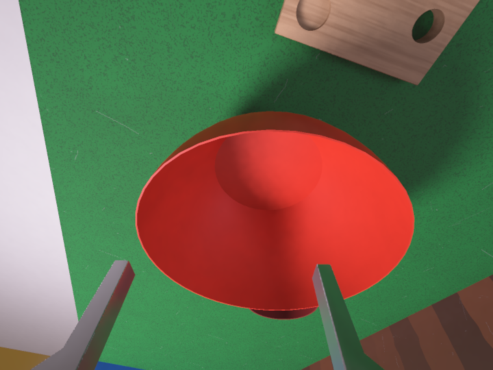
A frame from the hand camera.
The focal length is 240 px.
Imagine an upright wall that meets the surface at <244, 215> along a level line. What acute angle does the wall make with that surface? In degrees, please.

about 34 degrees

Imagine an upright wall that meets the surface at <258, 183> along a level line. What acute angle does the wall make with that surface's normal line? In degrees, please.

about 0 degrees

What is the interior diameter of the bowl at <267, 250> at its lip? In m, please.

about 0.228 m

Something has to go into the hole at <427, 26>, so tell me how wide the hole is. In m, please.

about 0.023 m

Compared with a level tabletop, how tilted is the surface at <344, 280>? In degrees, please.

about 83 degrees

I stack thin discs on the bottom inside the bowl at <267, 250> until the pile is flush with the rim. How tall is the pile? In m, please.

about 0.120 m

